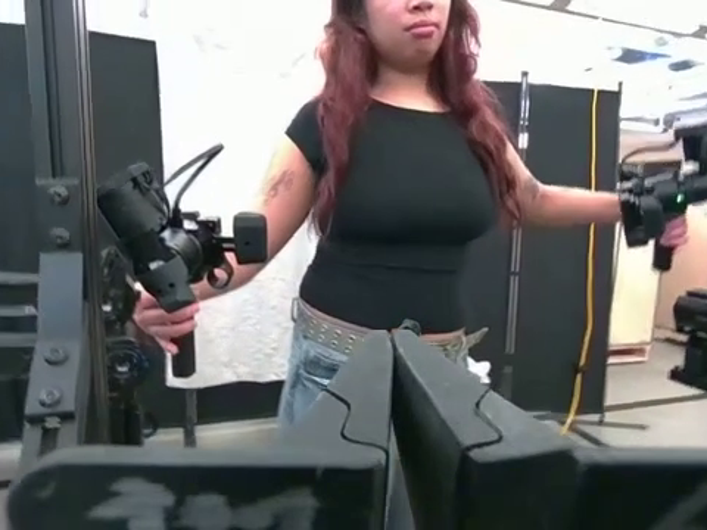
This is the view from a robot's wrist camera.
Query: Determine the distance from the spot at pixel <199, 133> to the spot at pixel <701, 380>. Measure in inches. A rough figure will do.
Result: 75 inches
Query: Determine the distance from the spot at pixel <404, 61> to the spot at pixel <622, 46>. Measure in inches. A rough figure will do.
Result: 123 inches
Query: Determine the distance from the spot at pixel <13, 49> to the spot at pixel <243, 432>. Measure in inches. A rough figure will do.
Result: 73 inches
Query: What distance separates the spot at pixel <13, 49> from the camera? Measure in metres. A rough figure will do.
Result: 1.80 metres
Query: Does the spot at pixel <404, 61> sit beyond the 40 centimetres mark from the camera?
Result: Yes
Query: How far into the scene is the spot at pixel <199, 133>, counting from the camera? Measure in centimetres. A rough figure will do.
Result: 203 centimetres
